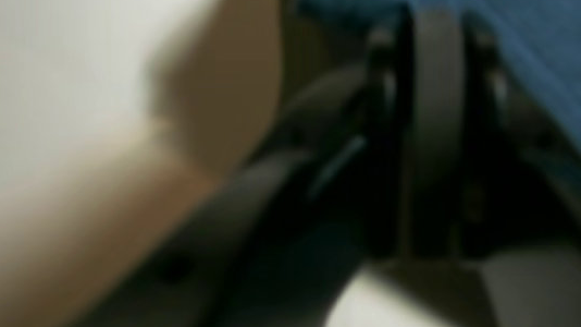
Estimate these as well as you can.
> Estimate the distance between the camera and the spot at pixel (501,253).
0.094 m, roughly.
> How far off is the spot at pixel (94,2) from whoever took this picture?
It's roughly 0.156 m from the lens.
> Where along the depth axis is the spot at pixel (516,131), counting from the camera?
I'd say 0.085 m.
